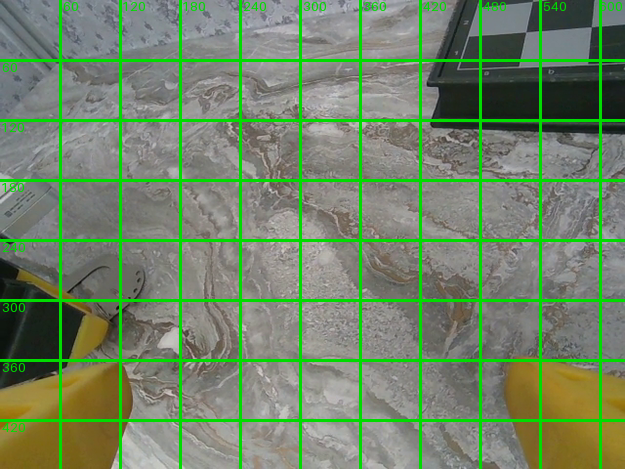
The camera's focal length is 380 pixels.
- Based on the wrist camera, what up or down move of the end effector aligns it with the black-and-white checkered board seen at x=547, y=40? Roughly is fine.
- 8 centimeters up.
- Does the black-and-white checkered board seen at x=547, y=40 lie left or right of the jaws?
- Right.
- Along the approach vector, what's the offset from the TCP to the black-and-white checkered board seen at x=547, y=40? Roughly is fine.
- 23 centimeters.
